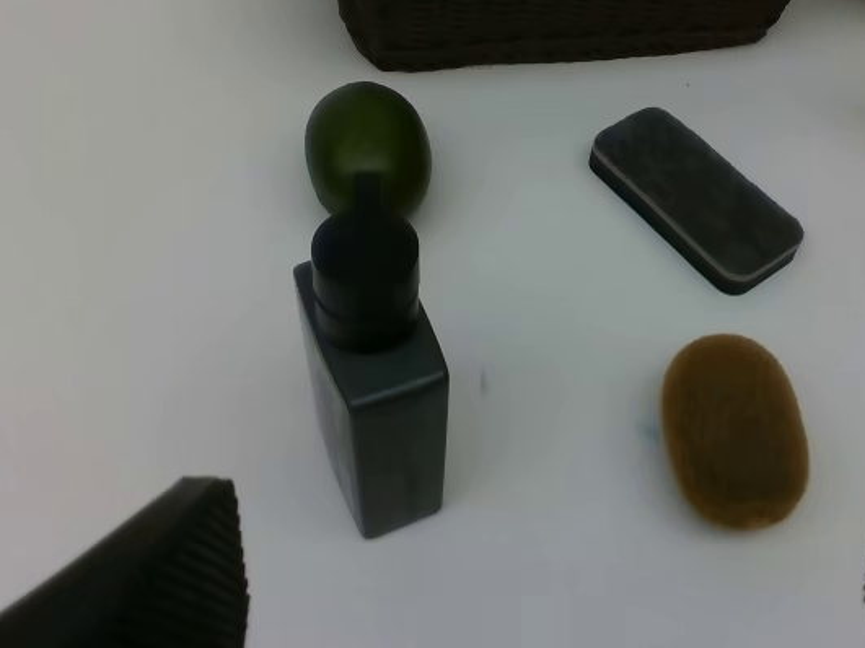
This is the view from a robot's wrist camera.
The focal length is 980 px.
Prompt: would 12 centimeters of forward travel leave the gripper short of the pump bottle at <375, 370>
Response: Yes.

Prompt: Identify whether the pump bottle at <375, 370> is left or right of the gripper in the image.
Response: For the pump bottle at <375, 370>, it's left.

